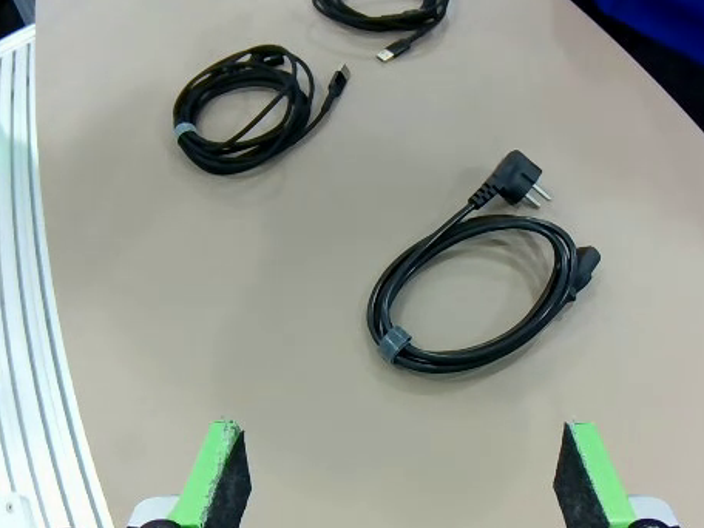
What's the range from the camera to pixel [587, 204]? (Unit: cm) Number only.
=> 42.4
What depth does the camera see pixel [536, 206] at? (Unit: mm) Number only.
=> 425
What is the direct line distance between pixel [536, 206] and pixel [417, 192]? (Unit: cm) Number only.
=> 9.5
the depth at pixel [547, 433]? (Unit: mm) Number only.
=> 338
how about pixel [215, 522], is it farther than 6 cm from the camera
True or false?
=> true
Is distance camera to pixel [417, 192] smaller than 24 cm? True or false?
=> false
